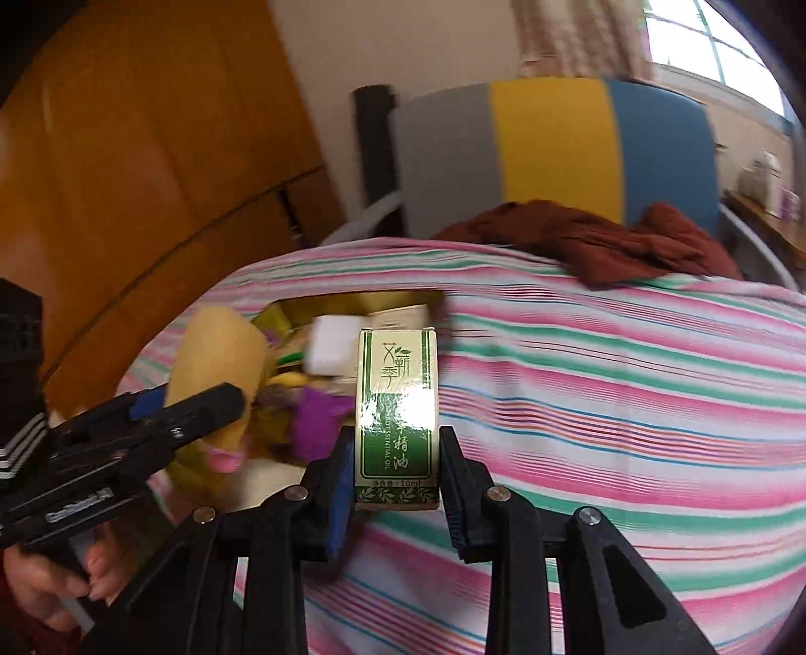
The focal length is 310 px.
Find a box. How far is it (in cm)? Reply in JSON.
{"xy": [396, 394], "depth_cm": 11.5}
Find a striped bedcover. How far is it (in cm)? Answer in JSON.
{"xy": [656, 403], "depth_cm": 19.4}
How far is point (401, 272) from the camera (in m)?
0.487
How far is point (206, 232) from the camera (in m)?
0.879
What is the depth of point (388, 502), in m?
0.103
